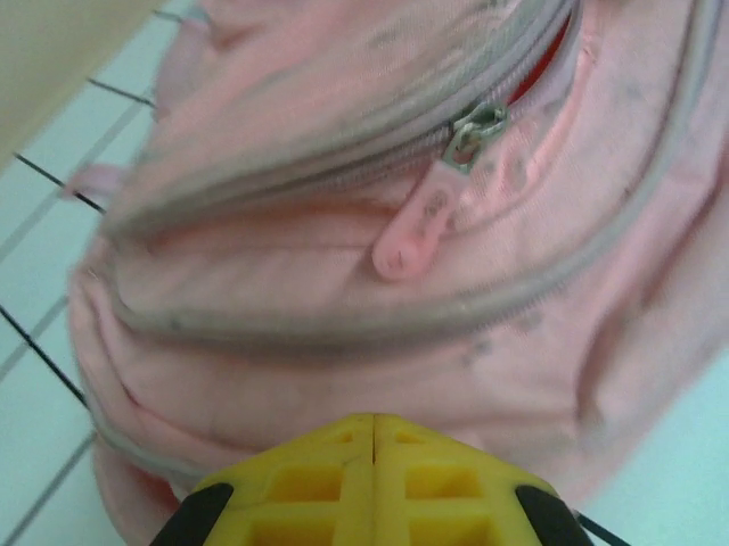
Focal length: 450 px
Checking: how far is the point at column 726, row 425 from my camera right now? 6.6 in
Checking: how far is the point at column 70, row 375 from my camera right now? 10.9 in
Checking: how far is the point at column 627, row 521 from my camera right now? 6.4 in
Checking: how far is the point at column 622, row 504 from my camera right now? 6.5 in
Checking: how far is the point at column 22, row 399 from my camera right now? 11.1 in
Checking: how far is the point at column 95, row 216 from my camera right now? 13.5 in
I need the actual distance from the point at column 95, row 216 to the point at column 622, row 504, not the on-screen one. 14.7 in
